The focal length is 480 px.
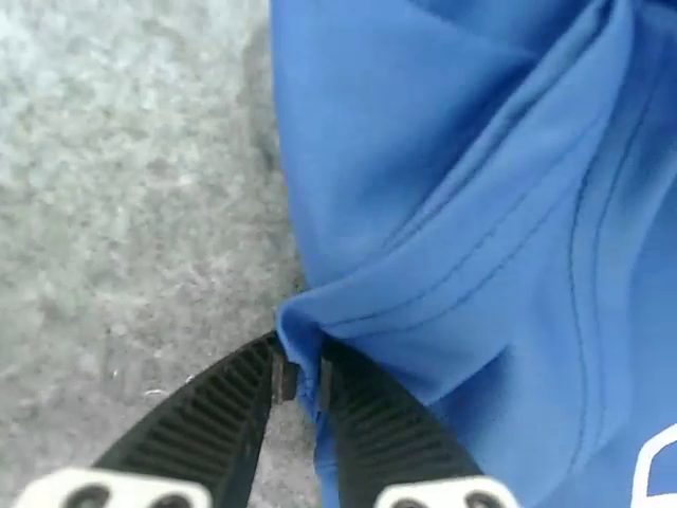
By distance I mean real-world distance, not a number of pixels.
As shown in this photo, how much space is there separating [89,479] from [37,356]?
52mm

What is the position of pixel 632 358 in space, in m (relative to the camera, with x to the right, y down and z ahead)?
(0.082, 0.030, 0.138)

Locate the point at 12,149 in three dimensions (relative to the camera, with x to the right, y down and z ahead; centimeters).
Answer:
(-6.5, -2.0, 9.2)

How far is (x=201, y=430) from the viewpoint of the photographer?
0.084m

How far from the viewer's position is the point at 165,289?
106mm

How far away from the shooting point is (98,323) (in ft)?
0.356

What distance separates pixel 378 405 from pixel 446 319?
36 millimetres

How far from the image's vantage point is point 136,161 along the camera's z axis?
9.6 cm

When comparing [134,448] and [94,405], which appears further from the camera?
[94,405]

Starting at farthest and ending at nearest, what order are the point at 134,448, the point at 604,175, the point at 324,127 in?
1. the point at 604,175
2. the point at 324,127
3. the point at 134,448

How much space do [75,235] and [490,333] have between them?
101 millimetres

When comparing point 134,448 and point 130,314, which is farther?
point 130,314

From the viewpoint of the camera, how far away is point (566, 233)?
12.7 centimetres

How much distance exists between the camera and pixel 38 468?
0.400 feet

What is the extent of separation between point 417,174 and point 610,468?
0.369 feet

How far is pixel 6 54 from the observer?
0.087 m

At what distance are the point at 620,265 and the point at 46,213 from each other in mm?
141

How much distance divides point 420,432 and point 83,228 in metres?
0.079

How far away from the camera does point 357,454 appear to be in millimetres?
84

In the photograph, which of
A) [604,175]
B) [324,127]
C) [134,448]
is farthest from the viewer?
[604,175]

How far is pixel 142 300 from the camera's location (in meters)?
0.107

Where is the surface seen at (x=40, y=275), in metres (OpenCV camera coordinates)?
(-0.066, 0.005, 0.103)

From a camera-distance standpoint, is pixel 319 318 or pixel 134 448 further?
pixel 319 318
